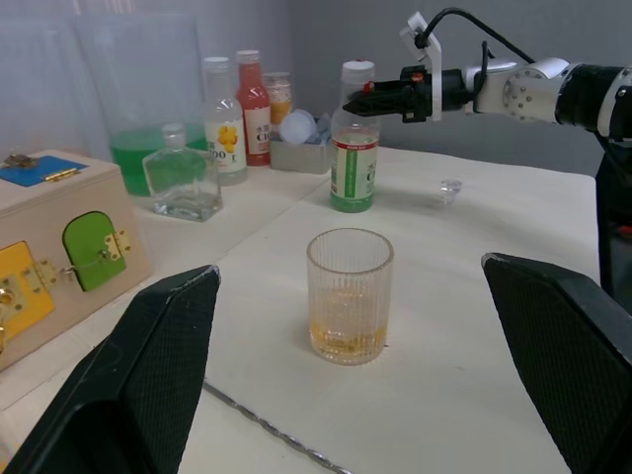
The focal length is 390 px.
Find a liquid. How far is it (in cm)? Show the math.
Location: (348, 326)
Edges: (310, 327), (386, 327)
Span in the image = 386 - 310 = 76 px
Actual span ~ 6.3 cm
Depth = focal length * actual span / span in the image = 390 * 6.3 / 76 = 32.3 cm
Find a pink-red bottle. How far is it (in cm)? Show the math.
Location: (253, 98)
Edges: (245, 50), (263, 165)
Span in the image = sqrt((263 - 245)**2 + (165 - 50)**2) = 116 px
Actual span ~ 19.7 cm
Depth = focal length * actual span / span in the image = 390 * 19.7 / 116 = 66.2 cm
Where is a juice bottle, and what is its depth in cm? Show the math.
Location: (354, 133)
Edges: (353, 212), (357, 62)
Span in the image = sqrt((357 - 353)**2 + (212 - 62)**2) = 150 px
Actual span ~ 19.4 cm
Depth = focal length * actual span / span in the image = 390 * 19.4 / 150 = 50.4 cm
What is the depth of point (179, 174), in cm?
52.8
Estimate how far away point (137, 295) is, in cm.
7.5
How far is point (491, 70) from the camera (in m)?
0.437
